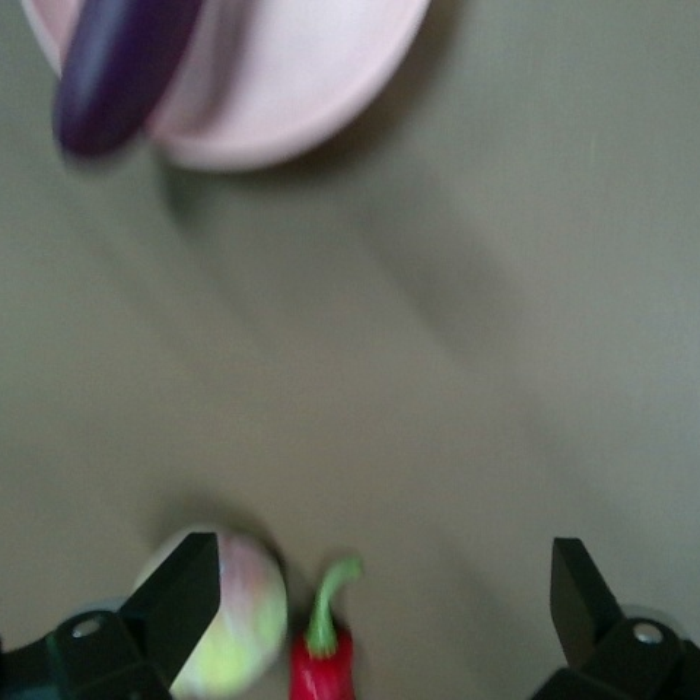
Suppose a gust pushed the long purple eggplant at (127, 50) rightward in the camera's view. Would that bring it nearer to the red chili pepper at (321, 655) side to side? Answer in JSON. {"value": "yes"}
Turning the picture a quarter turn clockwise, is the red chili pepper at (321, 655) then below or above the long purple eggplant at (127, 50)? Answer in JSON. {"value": "below"}
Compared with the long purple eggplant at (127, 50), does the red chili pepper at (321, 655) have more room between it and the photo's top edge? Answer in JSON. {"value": "yes"}
